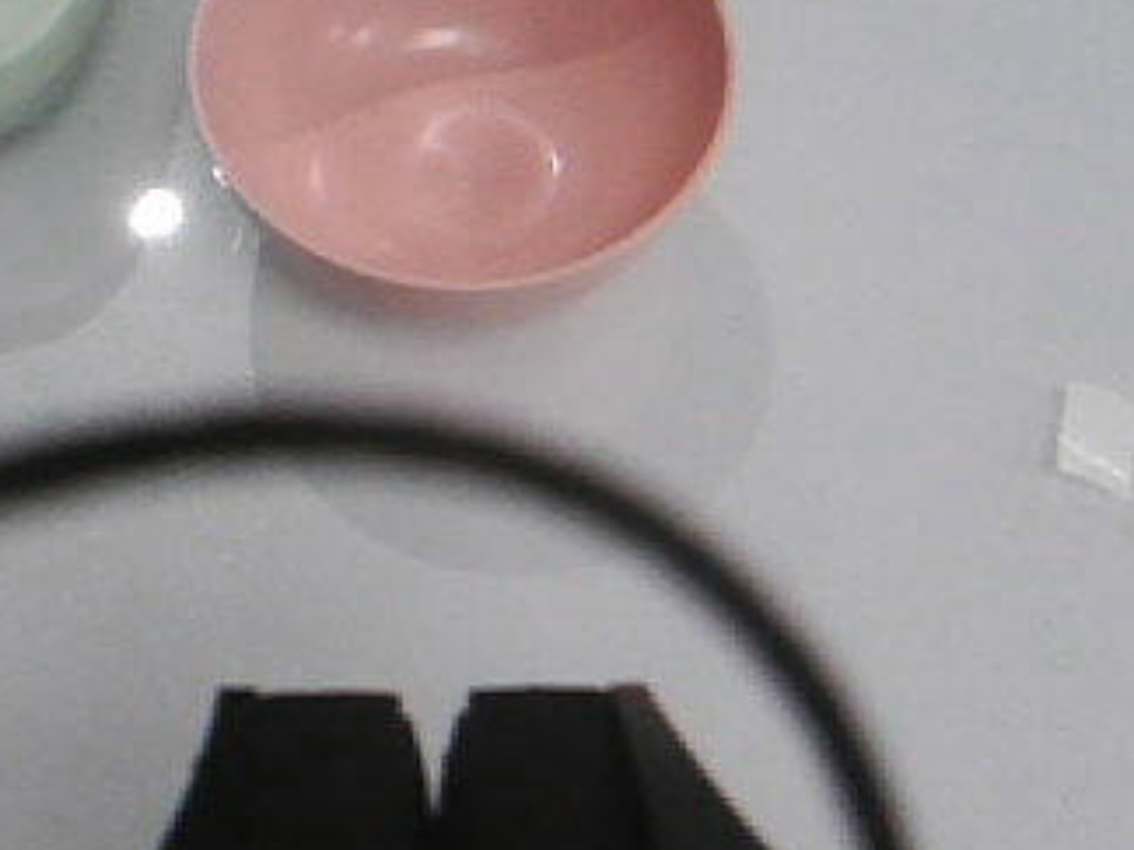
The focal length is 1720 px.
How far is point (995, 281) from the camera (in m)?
0.458
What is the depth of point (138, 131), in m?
0.481
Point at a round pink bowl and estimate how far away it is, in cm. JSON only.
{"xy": [463, 54], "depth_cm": 47.6}
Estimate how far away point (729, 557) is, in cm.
42.2
